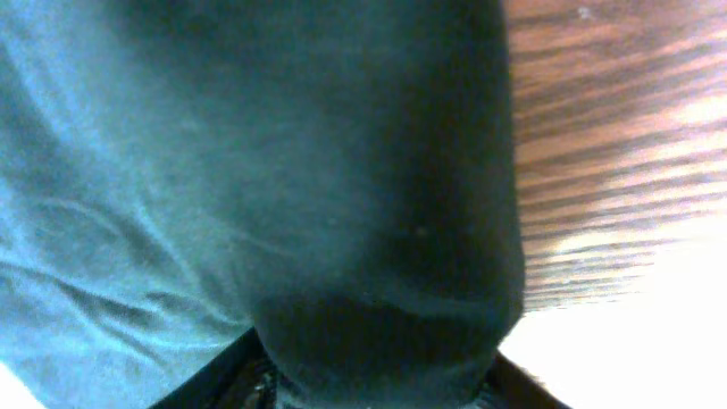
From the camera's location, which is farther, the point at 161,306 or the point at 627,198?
the point at 161,306

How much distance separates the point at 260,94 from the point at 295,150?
0.039 ft

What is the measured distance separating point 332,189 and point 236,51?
2.9cm

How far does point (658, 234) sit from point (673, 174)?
1.4 centimetres

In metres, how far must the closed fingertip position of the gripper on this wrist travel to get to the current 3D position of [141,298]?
0.062

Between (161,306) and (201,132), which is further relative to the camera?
(161,306)

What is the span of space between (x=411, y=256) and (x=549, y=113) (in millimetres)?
36

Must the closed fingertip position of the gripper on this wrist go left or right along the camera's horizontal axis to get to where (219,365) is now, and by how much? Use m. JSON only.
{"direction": "left", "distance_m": 0.025}

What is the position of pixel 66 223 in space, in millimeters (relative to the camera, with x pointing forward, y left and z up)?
(95, 76, -5)

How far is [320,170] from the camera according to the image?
0.233ft

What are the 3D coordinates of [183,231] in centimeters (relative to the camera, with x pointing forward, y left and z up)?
(8.7, 4.2, -0.7)

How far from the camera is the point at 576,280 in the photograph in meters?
0.082

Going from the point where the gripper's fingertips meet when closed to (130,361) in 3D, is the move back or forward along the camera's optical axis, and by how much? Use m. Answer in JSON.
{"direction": "forward", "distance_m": 0.027}

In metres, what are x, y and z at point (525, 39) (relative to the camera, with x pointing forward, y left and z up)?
(0.057, -0.026, 0.026)

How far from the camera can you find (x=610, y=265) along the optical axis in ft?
0.257

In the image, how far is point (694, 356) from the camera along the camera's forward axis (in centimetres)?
8.6

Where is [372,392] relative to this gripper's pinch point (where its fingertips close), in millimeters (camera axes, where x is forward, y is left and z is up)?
(-20, -3, -4)

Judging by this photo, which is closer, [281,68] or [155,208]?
[281,68]

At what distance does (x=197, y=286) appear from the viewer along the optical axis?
0.311 ft

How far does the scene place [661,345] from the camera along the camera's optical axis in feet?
0.284

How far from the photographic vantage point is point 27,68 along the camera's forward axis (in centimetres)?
7.4

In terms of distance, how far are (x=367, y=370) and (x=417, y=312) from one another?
0.016 metres

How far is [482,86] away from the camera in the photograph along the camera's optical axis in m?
0.061

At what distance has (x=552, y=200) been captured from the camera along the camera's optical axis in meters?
0.071

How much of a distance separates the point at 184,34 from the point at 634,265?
0.098m
